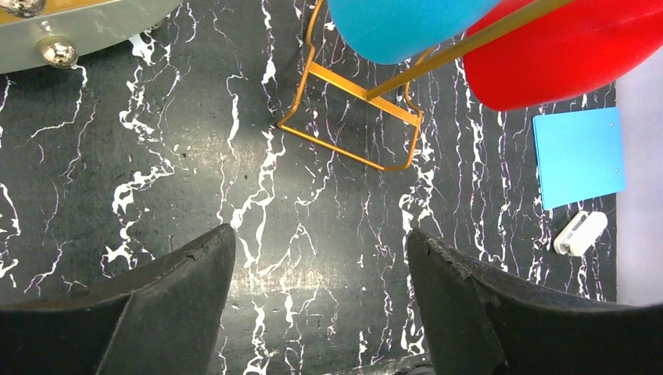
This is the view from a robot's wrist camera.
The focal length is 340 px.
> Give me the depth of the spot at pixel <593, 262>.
Roughly 634 millimetres
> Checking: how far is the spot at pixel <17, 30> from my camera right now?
Roughly 210 millimetres
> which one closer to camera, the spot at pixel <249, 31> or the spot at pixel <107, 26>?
The spot at pixel <107, 26>
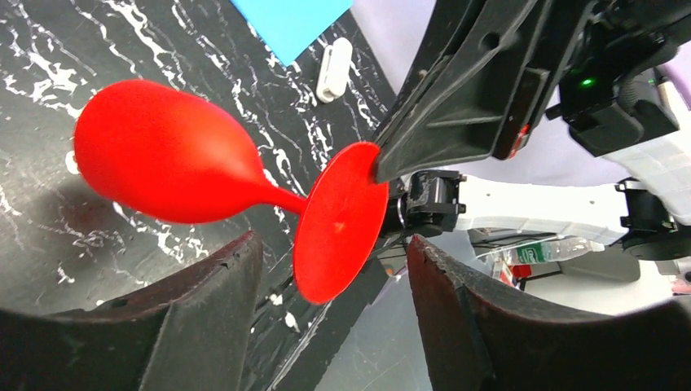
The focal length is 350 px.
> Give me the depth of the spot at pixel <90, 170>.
Roughly 202 millimetres
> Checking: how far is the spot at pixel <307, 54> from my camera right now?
Roughly 543 millimetres
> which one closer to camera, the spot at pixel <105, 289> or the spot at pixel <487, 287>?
The spot at pixel <487, 287>
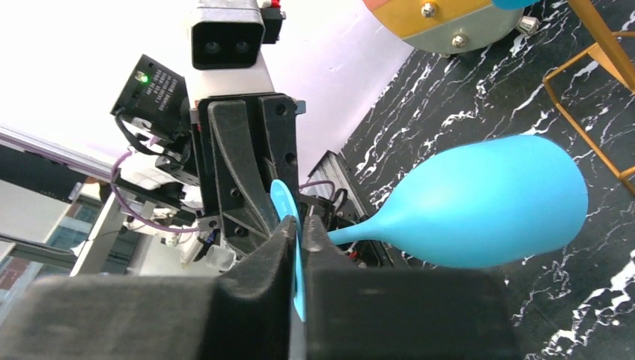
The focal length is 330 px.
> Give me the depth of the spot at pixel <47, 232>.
Roughly 2699 millimetres
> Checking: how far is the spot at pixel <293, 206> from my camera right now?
Roughly 170 millimetres
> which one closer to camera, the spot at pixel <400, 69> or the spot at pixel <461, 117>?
The spot at pixel <461, 117>
